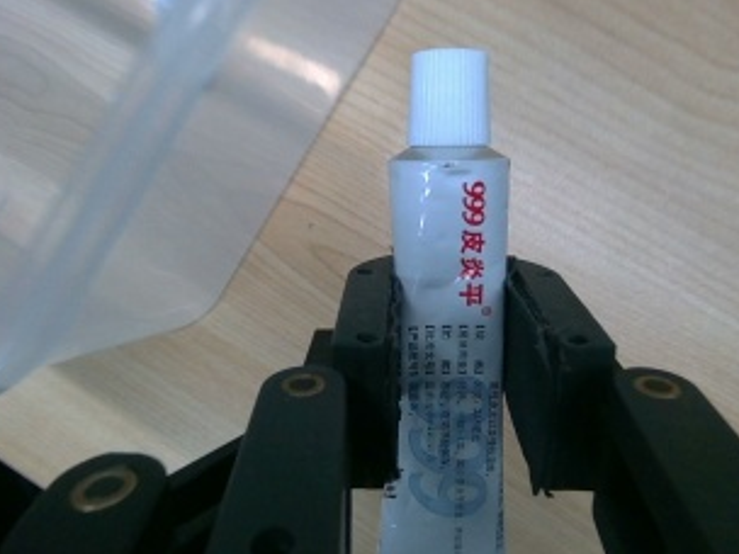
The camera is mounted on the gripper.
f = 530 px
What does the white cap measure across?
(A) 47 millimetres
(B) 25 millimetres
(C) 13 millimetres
C
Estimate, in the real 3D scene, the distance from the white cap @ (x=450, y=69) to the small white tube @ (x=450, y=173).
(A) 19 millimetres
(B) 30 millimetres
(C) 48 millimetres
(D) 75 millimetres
A
